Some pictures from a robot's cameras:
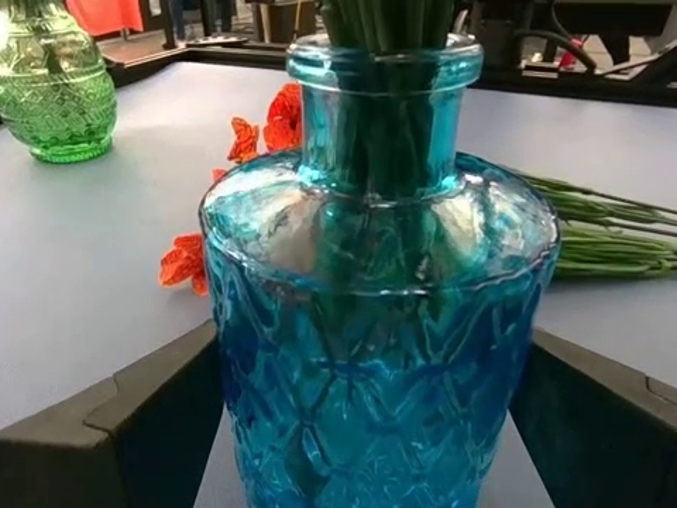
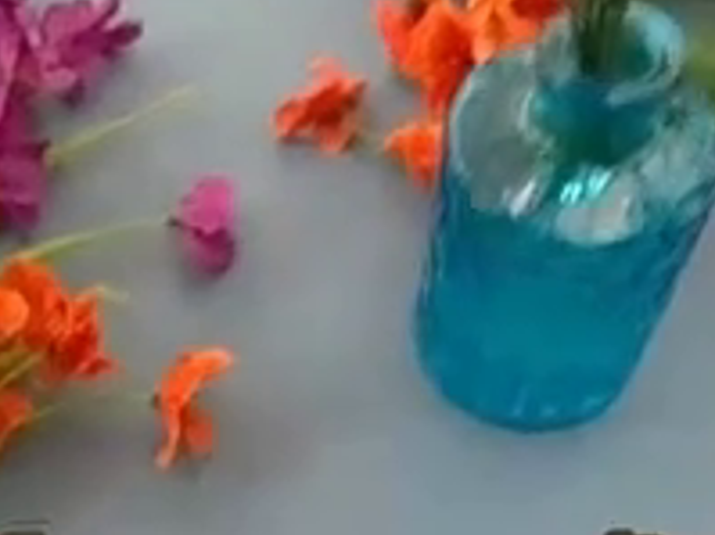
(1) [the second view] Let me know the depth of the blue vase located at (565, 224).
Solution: Around 26.0 centimeters.
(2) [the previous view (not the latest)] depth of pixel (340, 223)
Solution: I'd estimate 7.2 centimeters.
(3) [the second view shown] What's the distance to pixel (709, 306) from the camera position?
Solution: I'd estimate 34.9 centimeters.
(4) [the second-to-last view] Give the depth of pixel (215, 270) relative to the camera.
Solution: The camera is 7.8 centimeters from pixel (215, 270).
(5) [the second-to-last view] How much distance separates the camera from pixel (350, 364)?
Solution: Roughly 7.1 centimeters.
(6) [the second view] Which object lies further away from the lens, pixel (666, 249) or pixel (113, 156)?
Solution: The farther one is pixel (113, 156).
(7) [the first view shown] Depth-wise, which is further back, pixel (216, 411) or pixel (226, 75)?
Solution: I think pixel (226, 75).
